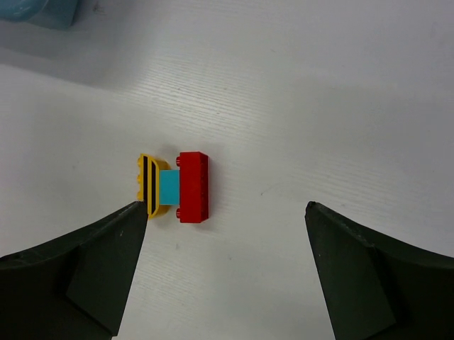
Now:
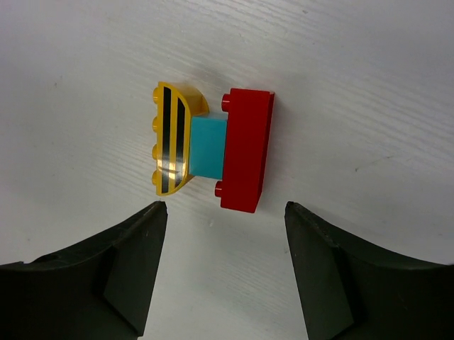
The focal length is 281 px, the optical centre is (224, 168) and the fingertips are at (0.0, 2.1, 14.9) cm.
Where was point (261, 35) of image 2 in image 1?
[196, 126]
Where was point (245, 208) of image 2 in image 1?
[194, 221]
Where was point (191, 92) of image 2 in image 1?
[159, 159]
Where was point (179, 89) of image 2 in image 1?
[152, 157]
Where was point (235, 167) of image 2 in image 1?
[186, 196]
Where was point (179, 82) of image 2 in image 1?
[152, 155]
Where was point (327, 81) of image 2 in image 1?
[235, 146]
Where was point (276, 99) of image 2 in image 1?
[209, 159]
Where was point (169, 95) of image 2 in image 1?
[147, 161]
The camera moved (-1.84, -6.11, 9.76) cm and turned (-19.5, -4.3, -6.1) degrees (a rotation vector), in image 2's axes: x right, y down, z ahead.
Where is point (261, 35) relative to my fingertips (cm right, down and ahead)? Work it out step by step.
In image 1: (196, 126)
Lens distortion: small
Without the rotation = (196, 126) rotated by (19.5, 4.3, 6.1) degrees = (226, 17)
Parallax in x = 226 − 261 = -35 px
Pixels from centre = 226 − 224 = 2 px
Depth = (focal length × move right − pixels from centre × move ahead) ÷ parallax = (281 × (-1.84) − 2 × 9.76) ÷ (-35) = (-517.04 − 19.52) ÷ (-35) = -536.56 ÷ (-35) = 15.3 cm
Right of the camera = (x − centre x) × depth ÷ focal length = (261 − 224) × 15.3 ÷ 281 = 2.0 cm
Down from the camera = (y − centre y) × depth ÷ focal length = (35 − 168) × 15.3 ÷ 281 = -7.2 cm
Offset = (right, down, depth) − fingertips = (2.0, -7.2, 15.3) − (0.0, 2.1, 14.9) = (2.0, -9.3, 0.4) cm
Between the fingers? no
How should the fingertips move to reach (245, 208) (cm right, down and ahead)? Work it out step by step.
In image 1: (194, 221)
Lens distortion: small
Without the rotation = (194, 221) rotated by (19.5, 4.3, 6.1) degrees = (215, 122)
Parallax in y = 122 − 208 = -86 px
Pixels from centre = 122 − 168 = -46 px
Depth = (focal length × move down − pixels from centre × move ahead) ÷ parallax = (281 × (-6.11) − (-46) × 9.76) ÷ (-86) = (-1716.91 − (-448.96)) ÷ (-86) = -1267.95 ÷ (-86) = 14.7 cm
Right of the camera = (x − centre x) × depth ÷ focal length = (245 − 224) × 14.7 ÷ 281 = 1.1 cm
Down from the camera = (y − centre y) × depth ÷ focal length = (208 − 168) × 14.7 ÷ 281 = 2.1 cm
Offset = (right, down, depth) − fingertips = (1.1, 2.1, 14.7) − (0.0, 2.1, 14.9) = (1.1, 0.0, -0.2) cm
Between the fingers? yes
